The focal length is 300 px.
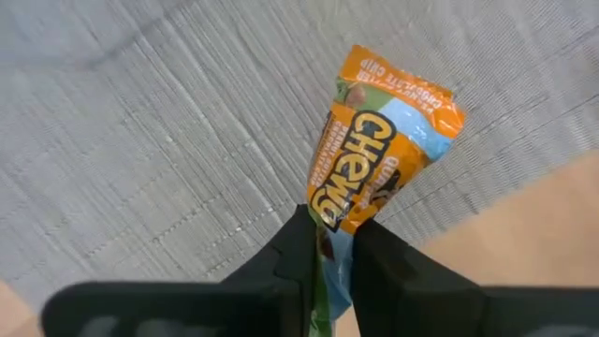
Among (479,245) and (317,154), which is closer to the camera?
(317,154)

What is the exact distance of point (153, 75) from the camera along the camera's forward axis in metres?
0.14

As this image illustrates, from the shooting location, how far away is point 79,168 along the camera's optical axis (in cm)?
15.2

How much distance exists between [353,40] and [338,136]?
57 mm

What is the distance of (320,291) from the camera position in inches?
3.49

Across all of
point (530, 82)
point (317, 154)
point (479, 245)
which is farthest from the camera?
point (479, 245)

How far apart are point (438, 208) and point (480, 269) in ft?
0.13

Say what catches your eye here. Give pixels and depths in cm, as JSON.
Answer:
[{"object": "grey mat", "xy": [140, 140], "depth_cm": 14.5}, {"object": "orange Chewy granola bar", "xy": [380, 140], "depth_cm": 8.2}]

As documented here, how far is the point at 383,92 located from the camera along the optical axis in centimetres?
8.4

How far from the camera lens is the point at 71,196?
0.16m

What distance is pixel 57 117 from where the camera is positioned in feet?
0.48

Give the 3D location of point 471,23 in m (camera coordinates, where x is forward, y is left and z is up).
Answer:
(0.119, -0.068, 0.056)

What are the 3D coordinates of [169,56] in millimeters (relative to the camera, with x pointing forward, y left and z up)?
(133, 57, 48)

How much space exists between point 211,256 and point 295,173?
0.210 ft

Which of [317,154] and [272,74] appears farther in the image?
[272,74]

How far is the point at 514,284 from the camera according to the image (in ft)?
0.48

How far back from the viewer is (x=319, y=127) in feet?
0.44

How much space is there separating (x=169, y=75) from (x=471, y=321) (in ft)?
0.46
